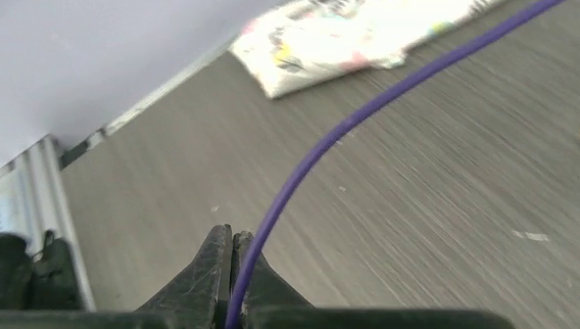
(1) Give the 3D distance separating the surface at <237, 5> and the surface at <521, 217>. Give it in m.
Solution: 0.501 m
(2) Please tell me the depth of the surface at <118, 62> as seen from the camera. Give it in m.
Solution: 0.643 m
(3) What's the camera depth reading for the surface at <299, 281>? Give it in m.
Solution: 0.400 m
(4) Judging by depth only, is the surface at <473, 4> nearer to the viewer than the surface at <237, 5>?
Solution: yes
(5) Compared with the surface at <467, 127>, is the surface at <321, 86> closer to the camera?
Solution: no
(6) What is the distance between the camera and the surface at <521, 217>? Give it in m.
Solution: 0.373 m
